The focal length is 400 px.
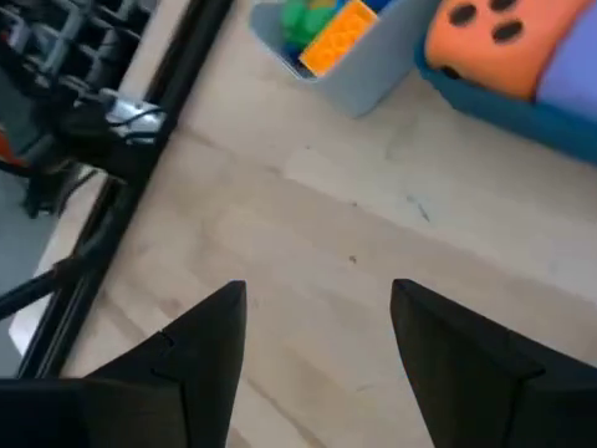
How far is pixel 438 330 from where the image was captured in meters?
0.080

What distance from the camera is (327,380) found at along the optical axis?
336 millimetres

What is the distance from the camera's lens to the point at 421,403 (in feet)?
0.293

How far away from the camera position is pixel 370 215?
0.353 m

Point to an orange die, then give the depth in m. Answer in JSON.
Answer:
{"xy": [508, 36], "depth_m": 0.243}

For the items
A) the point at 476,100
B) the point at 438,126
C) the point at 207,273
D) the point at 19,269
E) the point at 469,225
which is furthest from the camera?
the point at 19,269

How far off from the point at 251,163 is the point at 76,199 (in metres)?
0.350

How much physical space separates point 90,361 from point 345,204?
0.403m

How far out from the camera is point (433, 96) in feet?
1.149

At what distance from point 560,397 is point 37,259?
277.1 cm

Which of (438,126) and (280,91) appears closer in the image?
(438,126)

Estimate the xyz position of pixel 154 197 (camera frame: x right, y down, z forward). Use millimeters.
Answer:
(-192, -36, 525)

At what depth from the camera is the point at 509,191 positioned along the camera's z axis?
0.299m

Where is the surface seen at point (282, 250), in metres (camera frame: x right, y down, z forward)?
(-0.016, 0.026, 0.393)

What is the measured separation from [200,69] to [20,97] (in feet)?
0.725

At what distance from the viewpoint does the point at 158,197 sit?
520 millimetres

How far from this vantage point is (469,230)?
307 millimetres

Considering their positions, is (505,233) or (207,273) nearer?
(505,233)
